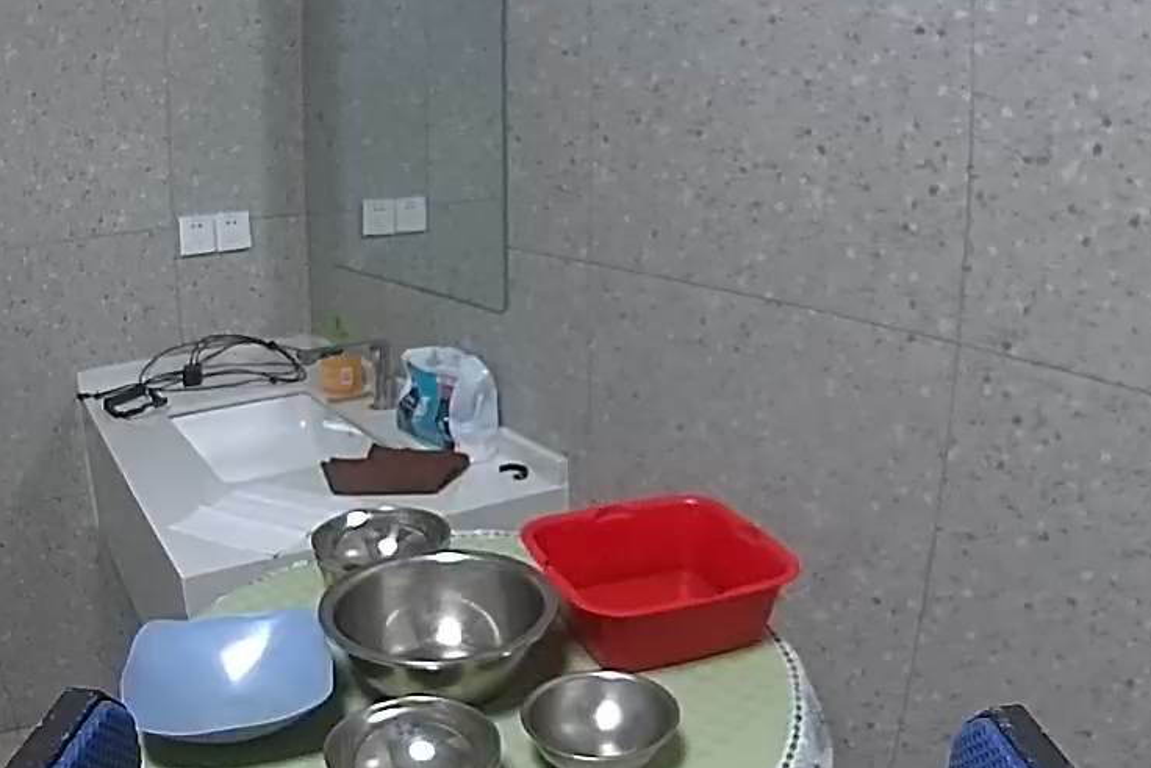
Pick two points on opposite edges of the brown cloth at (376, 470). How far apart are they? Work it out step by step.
Physical size ≈ 23.4 cm
Edges: (321, 470), (465, 470)
Apparent size = 465 - 321 = 144 px
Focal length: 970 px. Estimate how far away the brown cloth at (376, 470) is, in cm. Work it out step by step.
Depth = focal length × physical size / apparent size = 970 × 23.4 / 144 = 157.6 cm
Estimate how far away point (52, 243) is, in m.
1.95
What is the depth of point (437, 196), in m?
1.71
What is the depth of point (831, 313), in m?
1.00
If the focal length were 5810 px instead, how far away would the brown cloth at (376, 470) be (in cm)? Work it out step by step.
Depth = focal length × physical size / apparent size = 5810 × 23.4 / 144 = 944.1 cm
